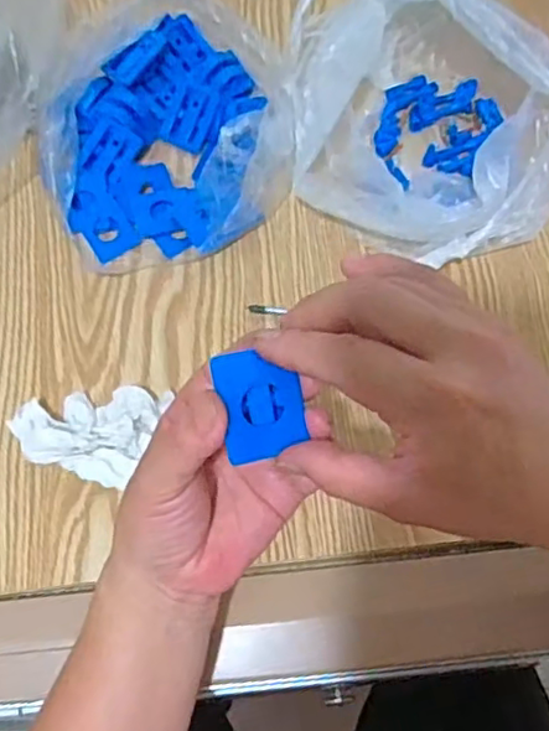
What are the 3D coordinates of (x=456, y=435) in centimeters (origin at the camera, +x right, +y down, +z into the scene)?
(6.0, 2.4, 23.2)

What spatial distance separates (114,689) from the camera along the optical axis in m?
0.313

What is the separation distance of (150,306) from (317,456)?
0.247 meters

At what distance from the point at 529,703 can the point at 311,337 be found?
479mm

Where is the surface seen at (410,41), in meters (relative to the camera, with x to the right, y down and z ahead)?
(0.101, -0.234, 0.558)

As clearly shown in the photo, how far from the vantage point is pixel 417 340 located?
9.56 inches

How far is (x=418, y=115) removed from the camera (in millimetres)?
551

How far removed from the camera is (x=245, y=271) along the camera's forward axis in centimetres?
50.1

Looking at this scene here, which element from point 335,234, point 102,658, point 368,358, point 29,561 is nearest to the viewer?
point 368,358

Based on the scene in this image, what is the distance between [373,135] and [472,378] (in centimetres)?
36.0

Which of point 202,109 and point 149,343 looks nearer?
point 149,343

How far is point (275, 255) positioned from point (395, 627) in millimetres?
342

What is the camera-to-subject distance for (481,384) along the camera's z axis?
0.231m

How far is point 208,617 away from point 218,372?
0.134 metres

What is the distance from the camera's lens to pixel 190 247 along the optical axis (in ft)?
1.652

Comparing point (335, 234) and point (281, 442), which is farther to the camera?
point (335, 234)

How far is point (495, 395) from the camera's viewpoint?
23.3 cm

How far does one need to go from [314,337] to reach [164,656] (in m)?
0.171

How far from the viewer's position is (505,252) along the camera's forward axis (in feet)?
1.636

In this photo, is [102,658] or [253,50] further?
[253,50]

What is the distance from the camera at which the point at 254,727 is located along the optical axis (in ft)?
3.525

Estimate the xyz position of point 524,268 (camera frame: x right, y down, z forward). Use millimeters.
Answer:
(170, -64, 494)

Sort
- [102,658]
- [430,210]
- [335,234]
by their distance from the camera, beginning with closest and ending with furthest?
[102,658]
[430,210]
[335,234]
